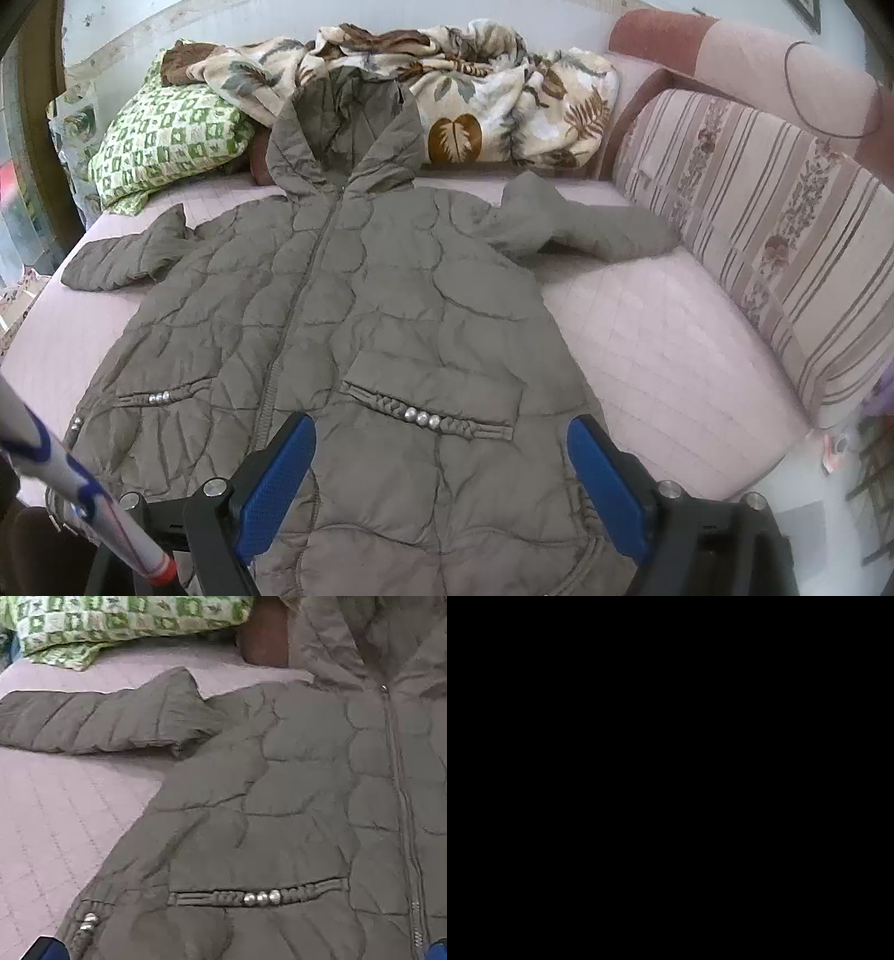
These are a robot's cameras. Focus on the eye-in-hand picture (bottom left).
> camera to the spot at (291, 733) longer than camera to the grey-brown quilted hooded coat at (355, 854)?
Yes
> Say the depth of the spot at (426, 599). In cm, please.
61.4
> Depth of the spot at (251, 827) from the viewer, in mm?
378
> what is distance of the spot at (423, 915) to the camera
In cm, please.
28.4
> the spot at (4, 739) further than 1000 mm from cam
No
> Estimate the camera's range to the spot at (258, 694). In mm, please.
610
